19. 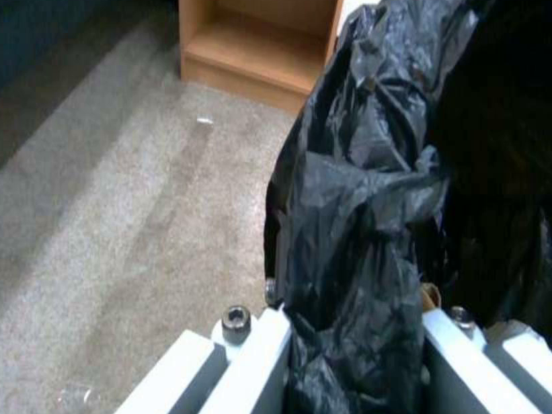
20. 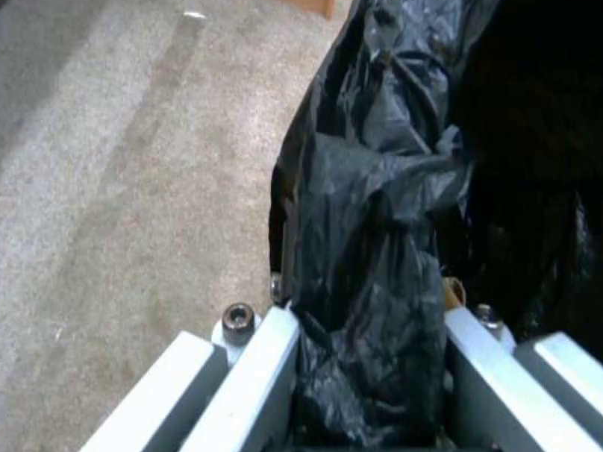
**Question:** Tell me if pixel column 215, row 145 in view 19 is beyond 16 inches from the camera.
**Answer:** yes

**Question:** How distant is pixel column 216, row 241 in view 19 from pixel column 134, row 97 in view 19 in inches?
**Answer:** 16.7 inches

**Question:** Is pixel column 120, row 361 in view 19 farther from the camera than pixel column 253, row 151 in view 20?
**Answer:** no

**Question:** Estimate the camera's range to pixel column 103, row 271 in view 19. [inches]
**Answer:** 22.6 inches

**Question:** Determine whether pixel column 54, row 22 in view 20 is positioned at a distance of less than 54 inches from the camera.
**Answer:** yes

